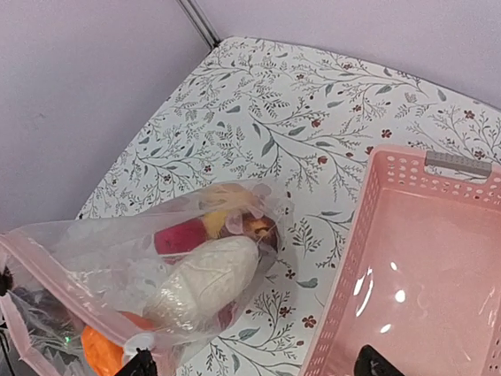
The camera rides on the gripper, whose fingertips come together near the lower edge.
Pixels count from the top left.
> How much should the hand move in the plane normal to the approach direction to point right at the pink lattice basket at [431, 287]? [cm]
21.4 cm to the right and 12.6 cm down
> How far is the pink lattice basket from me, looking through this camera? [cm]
30.7 cm
